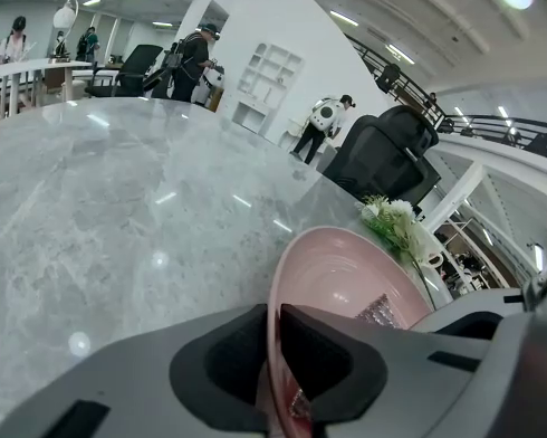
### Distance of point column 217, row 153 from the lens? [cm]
Close to 27.1cm.

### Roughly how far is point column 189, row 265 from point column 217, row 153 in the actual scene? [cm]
Somewhere around 21.9cm.

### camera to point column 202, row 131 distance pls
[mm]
It's about 322mm away.

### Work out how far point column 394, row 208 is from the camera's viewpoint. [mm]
Depth: 372mm.

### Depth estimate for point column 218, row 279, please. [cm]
Point column 218, row 279 sits about 11.5cm away.

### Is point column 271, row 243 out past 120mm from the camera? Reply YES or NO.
YES.

